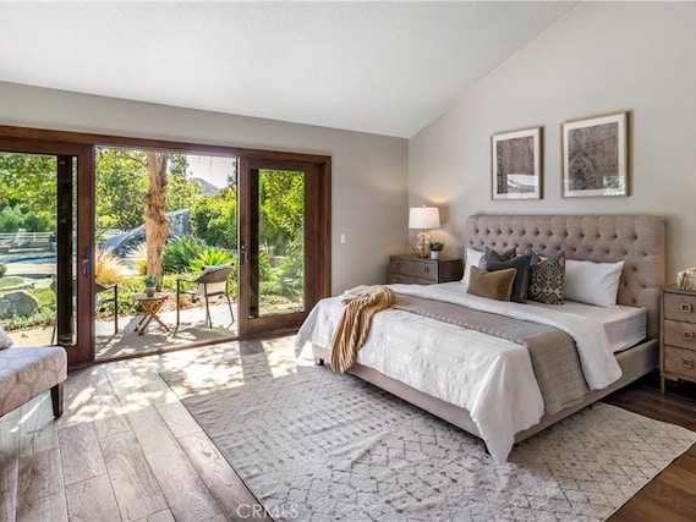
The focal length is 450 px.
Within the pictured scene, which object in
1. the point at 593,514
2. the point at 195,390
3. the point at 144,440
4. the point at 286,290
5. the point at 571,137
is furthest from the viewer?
the point at 286,290

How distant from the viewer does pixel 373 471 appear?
2280 mm

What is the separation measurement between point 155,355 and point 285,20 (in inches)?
126

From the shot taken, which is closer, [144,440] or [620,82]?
[144,440]

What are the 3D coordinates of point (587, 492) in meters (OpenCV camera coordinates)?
(1.11, 1.07, 2.08)

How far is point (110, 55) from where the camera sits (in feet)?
11.4

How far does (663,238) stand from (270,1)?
3.49 metres

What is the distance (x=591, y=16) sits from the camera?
12.9ft

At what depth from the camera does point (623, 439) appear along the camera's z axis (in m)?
2.58

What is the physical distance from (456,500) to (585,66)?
12.5 ft

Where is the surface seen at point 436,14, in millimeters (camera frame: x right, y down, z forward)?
(716, -2005, 3653)

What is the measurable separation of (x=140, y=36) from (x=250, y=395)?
9.03ft

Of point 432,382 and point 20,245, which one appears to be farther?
point 20,245

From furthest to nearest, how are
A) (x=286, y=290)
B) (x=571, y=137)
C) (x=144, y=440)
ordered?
(x=286, y=290) > (x=571, y=137) > (x=144, y=440)

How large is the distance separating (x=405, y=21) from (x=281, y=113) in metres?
1.63

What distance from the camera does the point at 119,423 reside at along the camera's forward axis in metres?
2.85

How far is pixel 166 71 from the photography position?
3.76 m

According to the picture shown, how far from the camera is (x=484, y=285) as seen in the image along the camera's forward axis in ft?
11.9

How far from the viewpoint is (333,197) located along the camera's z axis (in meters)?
5.27

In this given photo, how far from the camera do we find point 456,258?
5303 mm

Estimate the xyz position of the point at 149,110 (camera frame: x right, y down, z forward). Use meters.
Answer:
(-1.82, -1.38, 4.15)

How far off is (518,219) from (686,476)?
8.93 ft
